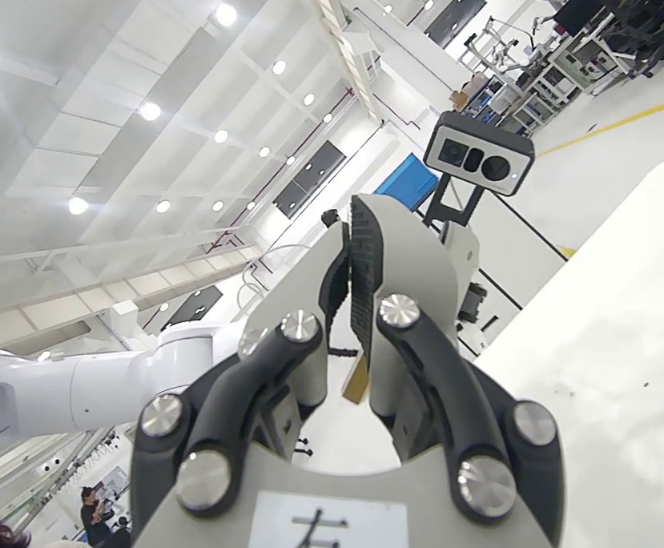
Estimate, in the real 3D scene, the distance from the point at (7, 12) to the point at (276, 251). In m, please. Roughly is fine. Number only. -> 4.3
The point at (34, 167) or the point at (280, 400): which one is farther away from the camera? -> point at (34, 167)
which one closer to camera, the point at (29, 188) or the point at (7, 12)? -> point at (7, 12)
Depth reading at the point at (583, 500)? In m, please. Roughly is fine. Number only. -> 0.3
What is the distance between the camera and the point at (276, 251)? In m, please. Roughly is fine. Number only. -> 5.9
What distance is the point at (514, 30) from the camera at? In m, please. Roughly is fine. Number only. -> 5.2
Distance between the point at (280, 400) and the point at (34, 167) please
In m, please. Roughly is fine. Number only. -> 3.9
